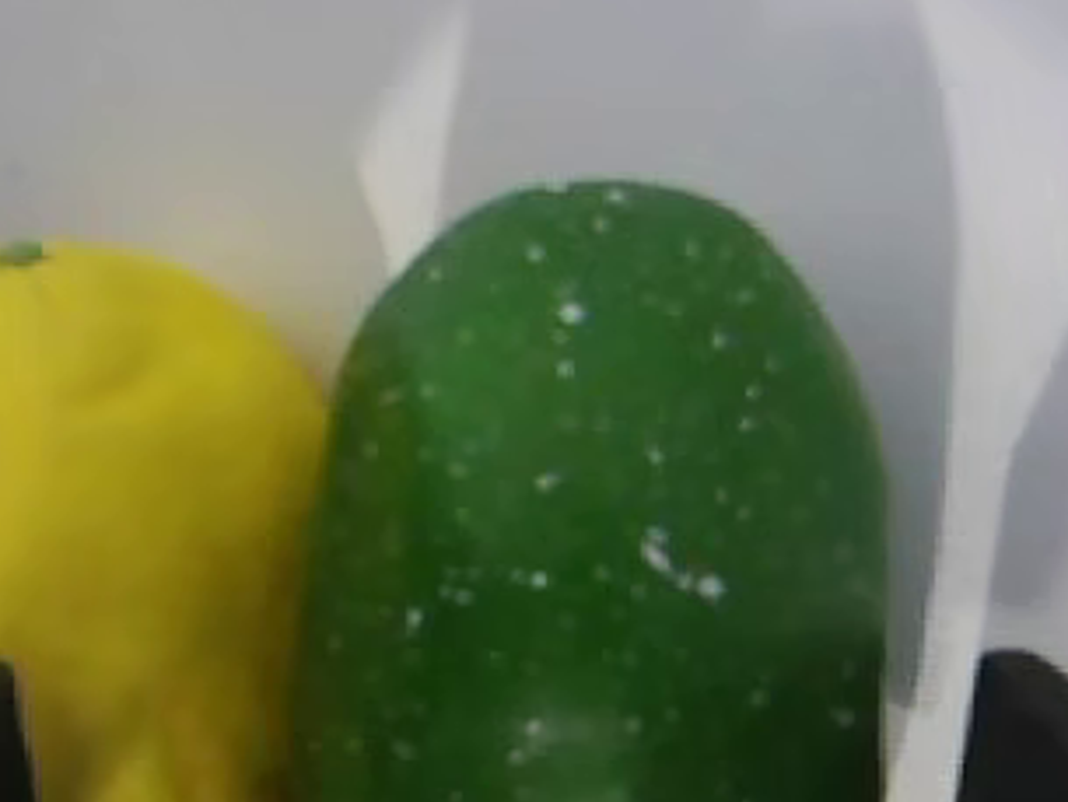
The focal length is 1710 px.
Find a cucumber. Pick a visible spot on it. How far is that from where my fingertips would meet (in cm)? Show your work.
Where the fingertips would meet: at (481, 776), depth ≈ 12.1 cm
Cucumber: at (597, 600), depth ≈ 10.6 cm
Ahead = object depth − fingertip depth = 10.6 − 12.1 = -1.5 cm
Right of the fingertips ≈ 0.7 cm
Down from the fingertips ≈ -1.4 cm
Total distance = √(ahead² + right² + down²) = √((-1.5)² + 0.7² + (-1.4)²) = 2.2 cm
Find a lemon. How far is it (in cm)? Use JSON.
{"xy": [43, 464], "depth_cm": 12.8}
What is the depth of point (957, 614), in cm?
13.4
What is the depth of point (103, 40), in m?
0.155
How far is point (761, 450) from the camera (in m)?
0.106
